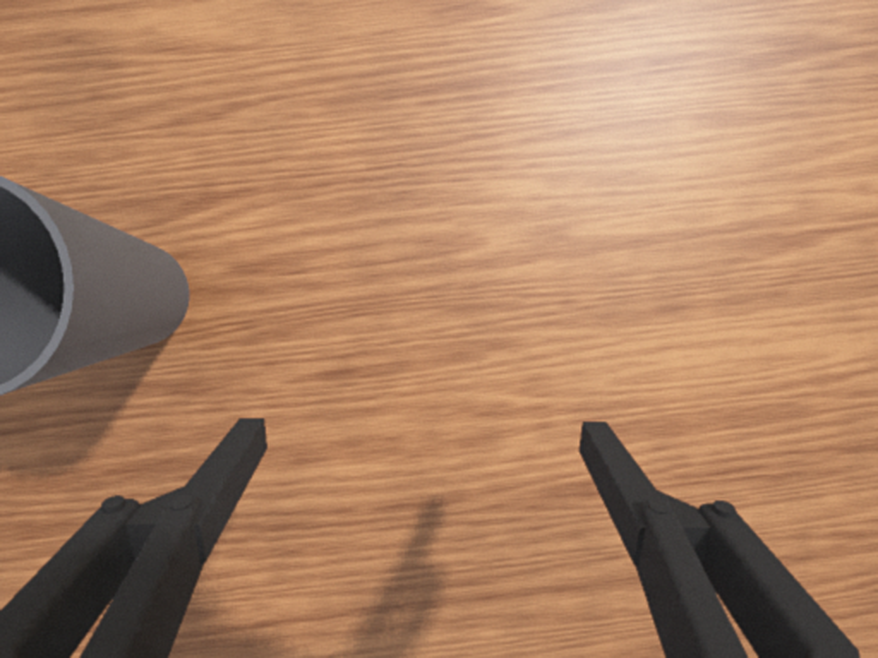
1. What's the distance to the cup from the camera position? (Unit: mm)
189mm
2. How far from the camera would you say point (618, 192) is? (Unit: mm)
277mm
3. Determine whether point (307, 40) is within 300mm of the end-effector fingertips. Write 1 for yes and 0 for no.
1
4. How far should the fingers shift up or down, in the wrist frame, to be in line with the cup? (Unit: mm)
Up: 36mm
